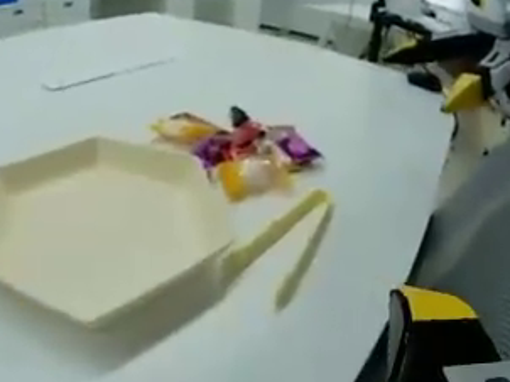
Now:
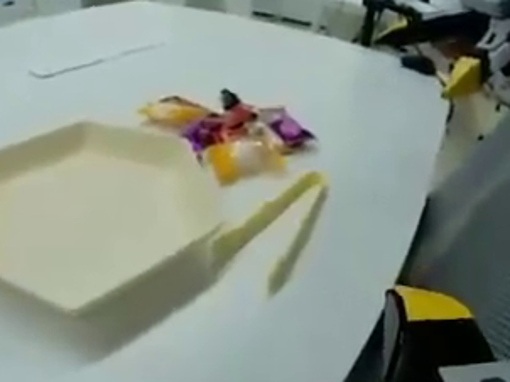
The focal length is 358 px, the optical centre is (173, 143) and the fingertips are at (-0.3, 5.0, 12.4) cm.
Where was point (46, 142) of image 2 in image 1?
[61, 156]
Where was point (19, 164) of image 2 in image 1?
[35, 177]
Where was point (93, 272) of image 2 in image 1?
[110, 285]
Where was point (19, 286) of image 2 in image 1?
[35, 297]
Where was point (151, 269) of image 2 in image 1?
[164, 284]
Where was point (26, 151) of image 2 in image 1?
[42, 164]
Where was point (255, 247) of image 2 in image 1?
[262, 264]
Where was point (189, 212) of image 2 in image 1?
[200, 228]
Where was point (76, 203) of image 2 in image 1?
[91, 217]
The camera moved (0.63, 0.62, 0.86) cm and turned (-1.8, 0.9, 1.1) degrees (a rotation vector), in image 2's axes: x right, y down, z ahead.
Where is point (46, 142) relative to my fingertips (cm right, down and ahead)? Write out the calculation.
Match in image 1: (61, 156)
Lens distortion: small
With the camera's turn undone = (61, 156) rotated by (1.8, -0.9, -1.1) degrees = (55, 147)
Parallax in x = 55 - 46 = 9 px, too small to triangulate
Estimated depth: about 35.3 cm
Right of the camera: about -13.1 cm
Down from the camera: about -0.1 cm
From the fingertips = (right, down, depth) - fingertips = (-13.1, -0.1, 35.3) - (-0.3, 5.0, 12.4) = (-12.8, -5.1, 22.9) cm
Would the fingertips close on that exact spot? no
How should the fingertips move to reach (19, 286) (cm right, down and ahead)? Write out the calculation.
Match in image 1: (35, 297)
Lens distortion: too large to triangulate
Estimated depth: about 19.1 cm
Right of the camera: about -9.4 cm
Down from the camera: about 8.7 cm
From the fingertips = (right, down, depth) - fingertips = (-9.4, 8.7, 19.1) - (-0.3, 5.0, 12.4) = (-9.1, 3.7, 6.7) cm
Would the fingertips close on that exact spot? no
